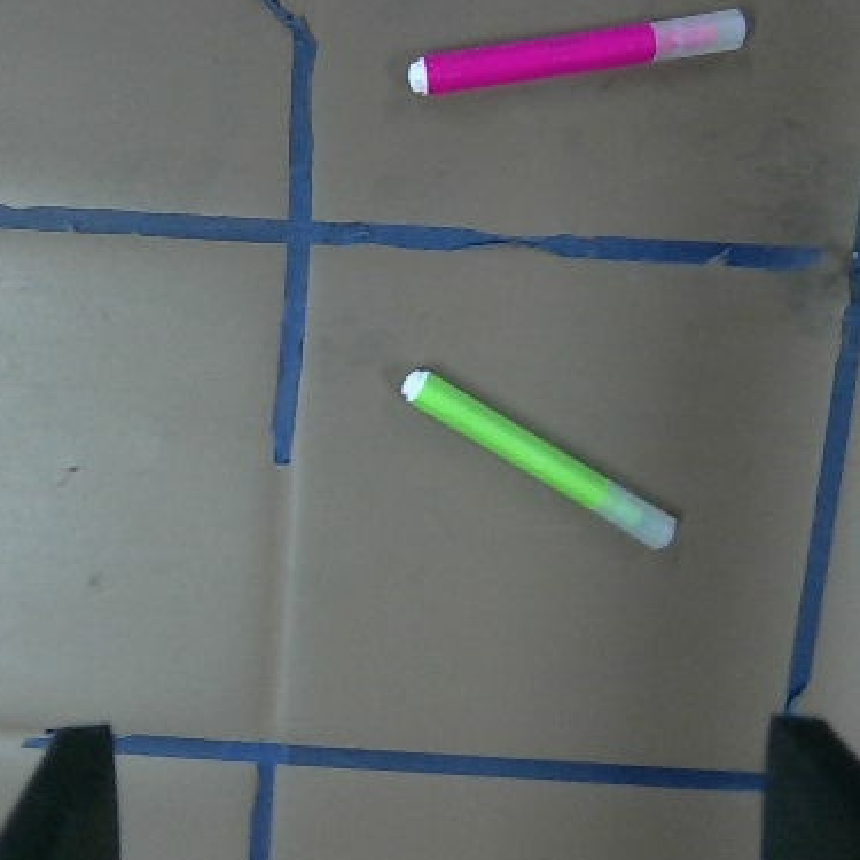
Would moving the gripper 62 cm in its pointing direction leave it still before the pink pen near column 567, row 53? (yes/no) No
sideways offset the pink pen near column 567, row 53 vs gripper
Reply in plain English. Lining my fingers up with the pink pen near column 567, row 53 takes a sideways move of 72 mm to the right.
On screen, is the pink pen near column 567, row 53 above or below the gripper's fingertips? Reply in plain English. In the photo, the pink pen near column 567, row 53 is above the gripper's fingertips.
